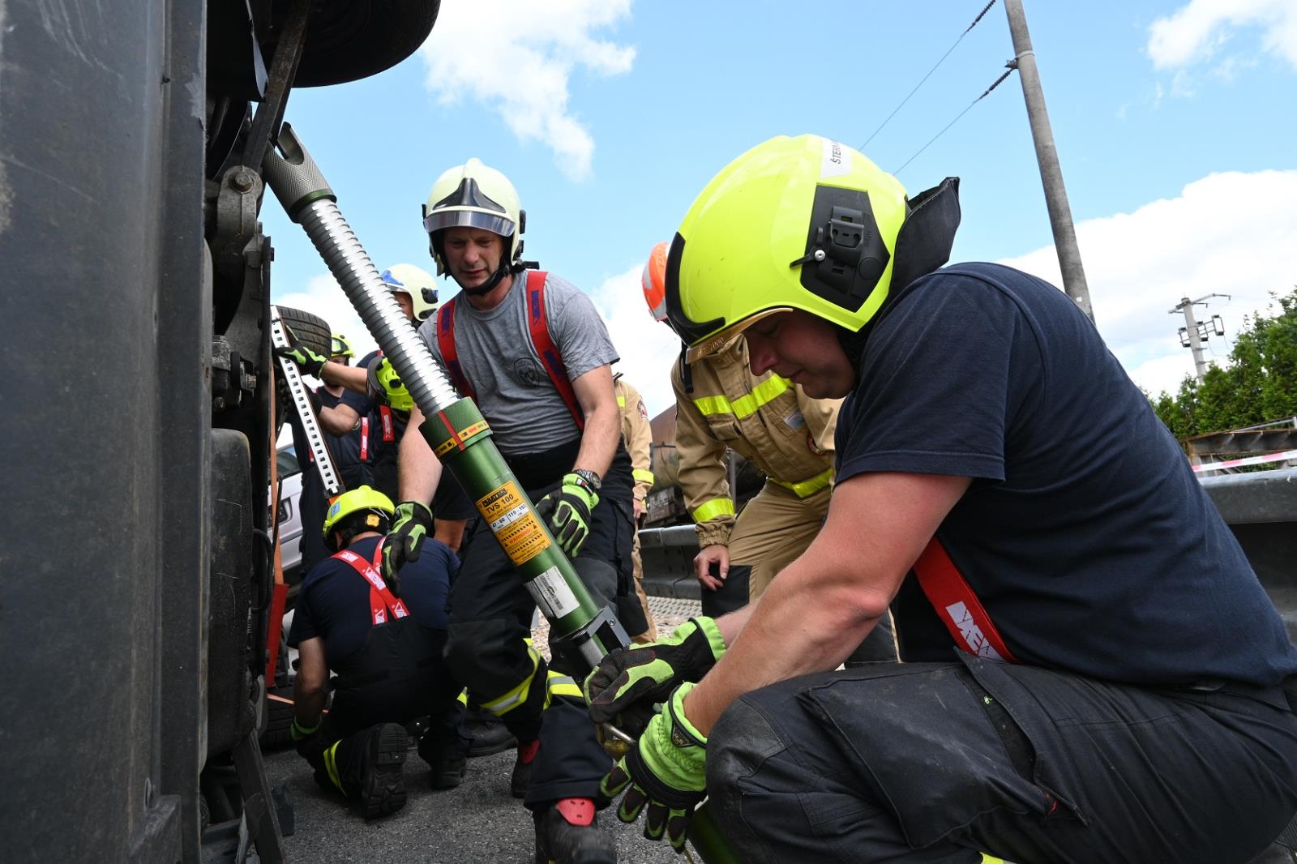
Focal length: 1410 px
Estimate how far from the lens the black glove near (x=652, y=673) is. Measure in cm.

190.5 cm

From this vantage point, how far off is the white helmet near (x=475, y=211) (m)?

2.715 m

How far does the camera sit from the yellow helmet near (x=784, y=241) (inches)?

70.2 in

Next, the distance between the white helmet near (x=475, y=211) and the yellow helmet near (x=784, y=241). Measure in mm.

1077 mm

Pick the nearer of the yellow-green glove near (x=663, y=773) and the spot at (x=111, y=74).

the spot at (x=111, y=74)

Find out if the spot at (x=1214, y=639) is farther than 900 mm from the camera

yes

